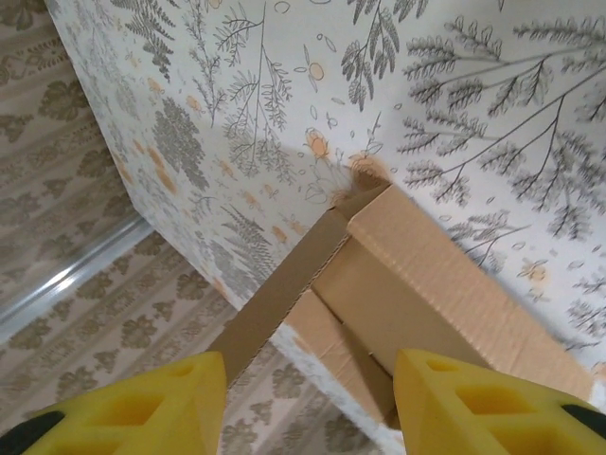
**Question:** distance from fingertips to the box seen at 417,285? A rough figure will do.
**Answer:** 9 centimetres

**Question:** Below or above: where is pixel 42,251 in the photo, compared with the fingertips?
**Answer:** above

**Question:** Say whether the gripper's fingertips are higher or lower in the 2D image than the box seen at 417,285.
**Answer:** lower

